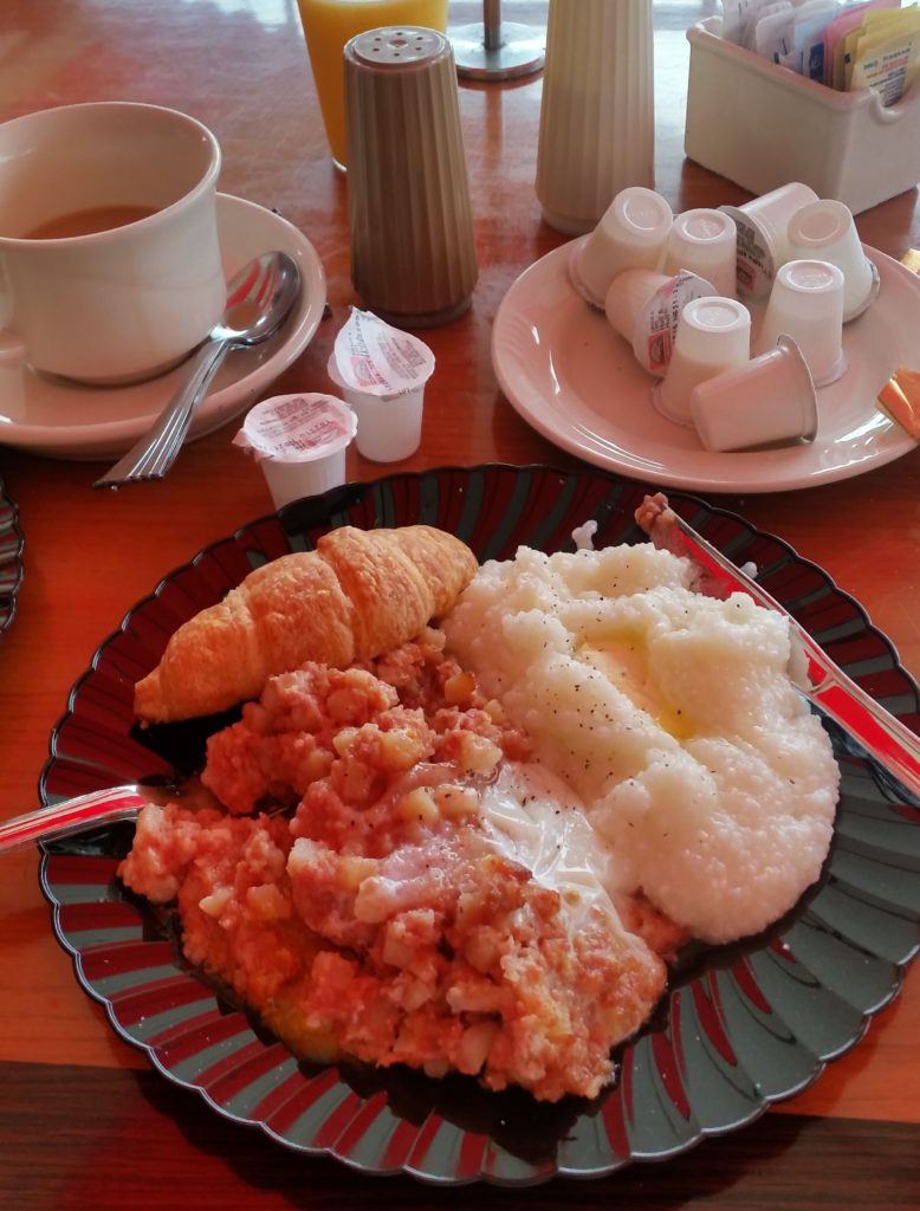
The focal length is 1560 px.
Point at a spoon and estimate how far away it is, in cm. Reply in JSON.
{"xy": [234, 332], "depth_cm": 55.5}
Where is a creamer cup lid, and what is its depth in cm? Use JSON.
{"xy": [297, 427], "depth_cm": 50.2}
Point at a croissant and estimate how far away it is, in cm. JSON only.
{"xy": [306, 615], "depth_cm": 44.3}
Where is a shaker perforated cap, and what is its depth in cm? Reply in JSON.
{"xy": [397, 47], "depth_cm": 54.2}
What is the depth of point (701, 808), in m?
0.412
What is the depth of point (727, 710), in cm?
43.2
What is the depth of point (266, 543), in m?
0.483
